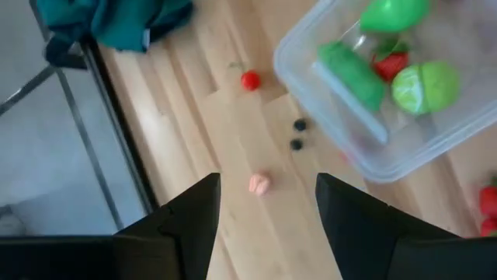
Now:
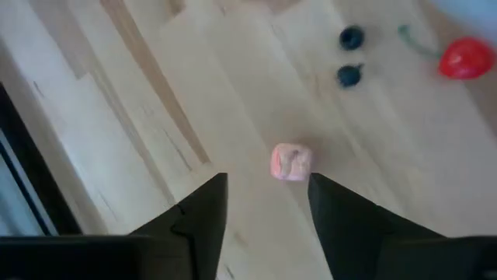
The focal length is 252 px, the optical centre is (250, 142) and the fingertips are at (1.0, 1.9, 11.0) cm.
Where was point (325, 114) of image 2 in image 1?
[283, 162]
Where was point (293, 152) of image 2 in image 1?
[259, 180]
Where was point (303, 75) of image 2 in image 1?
[274, 139]
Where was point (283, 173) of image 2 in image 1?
[252, 190]
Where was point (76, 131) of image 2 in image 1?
[157, 142]
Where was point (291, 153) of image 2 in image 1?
[258, 180]
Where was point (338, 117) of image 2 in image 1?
[290, 164]
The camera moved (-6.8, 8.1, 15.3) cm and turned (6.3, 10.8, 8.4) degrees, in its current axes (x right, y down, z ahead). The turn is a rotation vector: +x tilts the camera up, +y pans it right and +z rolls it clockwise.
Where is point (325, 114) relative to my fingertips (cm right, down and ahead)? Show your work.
In image 1: (283, 162)
Lens distortion: small
Corrected for the turn = (283, 162) rotated by (-6.3, -10.8, -8.4) degrees = (240, 188)
Parallax in x = 240 − 325 = -85 px
Pixels from centre = 240 − 250 = -10 px
Depth = (focal length × move right − pixels from centre × move ahead) / parallax = (252 × (-6.8) − (-10) × 15.3) / (-85) = (-1713.6 − (-153)) / (-85) = -1560.6 / (-85) = 18.4 cm
Right of the camera = (x − centre x) × depth / focal length = (325 − 250) × 18.4 / 252 = 5.5 cm
Down from the camera = (y − centre y) × depth / focal length = (114 − 142) × 18.4 / 252 = -2.0 cm
Offset = (right, down, depth) − fingertips = (5.5, -2.0, 18.4) − (1.0, 1.9, 11.0) = (4.5, -3.9, 7.4) cm
Would the fingertips close on that exact spot? no
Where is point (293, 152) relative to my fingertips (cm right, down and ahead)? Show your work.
In image 1: (259, 180)
Lens distortion: small
Corrected for the turn = (259, 180) rotated by (-6.3, -10.8, -8.4) degrees = (219, 211)
Parallax in x = 219 − 293 = -74 px
Pixels from centre = 219 − 250 = -31 px
Depth = (focal length × move right − pixels from centre × move ahead) / parallax = (252 × (-6.8) − (-31) × 15.3) / (-74) = (-1713.6 − (-474.3)) / (-74) = -1239.3 / (-74) = 16.7 cm
Right of the camera = (x − centre x) × depth / focal length = (293 − 250) × 16.7 / 252 = 2.8 cm
Down from the camera = (y − centre y) × depth / focal length = (152 − 142) × 16.7 / 252 = 0.7 cm
Offset = (right, down, depth) − fingertips = (2.8, 0.7, 16.7) − (1.0, 1.9, 11.0) = (1.8, -1.2, 5.7) cm
Would the fingertips close on that exact spot? no
